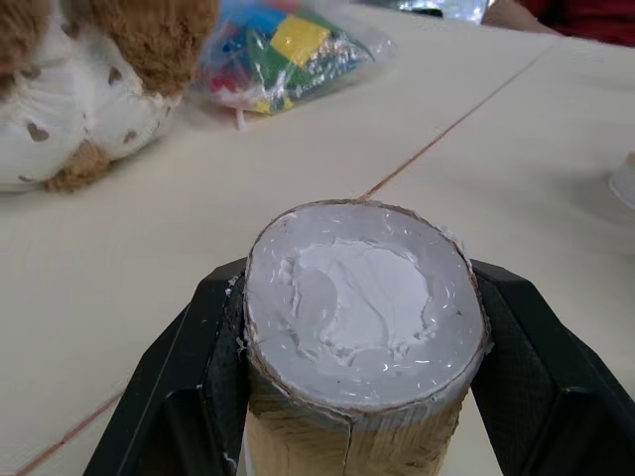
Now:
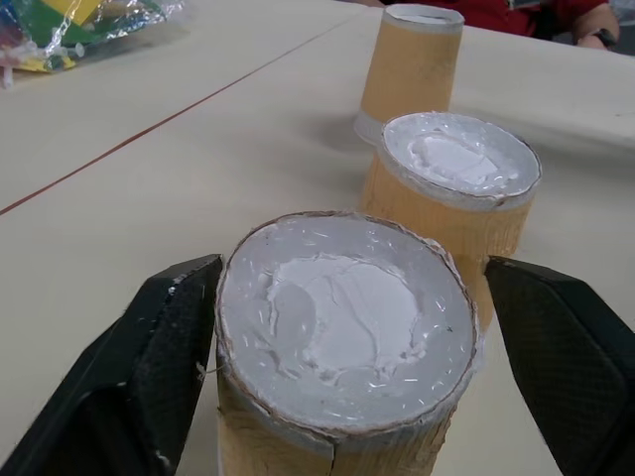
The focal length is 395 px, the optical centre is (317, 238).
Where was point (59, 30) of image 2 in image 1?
[284, 73]
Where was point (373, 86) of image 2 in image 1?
out of view
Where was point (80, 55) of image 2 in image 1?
[299, 96]
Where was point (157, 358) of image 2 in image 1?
on the gripper
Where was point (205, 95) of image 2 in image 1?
[426, 142]
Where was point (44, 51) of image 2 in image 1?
[270, 93]
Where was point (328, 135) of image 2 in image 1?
[580, 197]
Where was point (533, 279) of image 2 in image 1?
on the gripper
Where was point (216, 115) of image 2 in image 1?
[446, 166]
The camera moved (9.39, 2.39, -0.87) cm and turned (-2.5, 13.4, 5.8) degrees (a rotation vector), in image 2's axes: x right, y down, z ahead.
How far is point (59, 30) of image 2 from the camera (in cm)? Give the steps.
Match in image 1: (284, 73)
Lens distortion: small
Corrected for the turn = (284, 73) rotated by (2.5, -13.4, -5.8) degrees = (167, 52)
Disparity in x = 167 - 59 = 108 px
Pixels from centre = 167 - 317 = -150 px
Depth = (focal length * move right - pixels from centre * move ahead) / disparity = (395 * 9.39 - (-150) * (-0.87)) / 108 = (3709.05 - 130.5) / 108 = 3578.55 / 108 = 33.1 cm
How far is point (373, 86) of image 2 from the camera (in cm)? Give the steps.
Match in image 1: out of view, so can't triangulate
Depth: about 27.0 cm
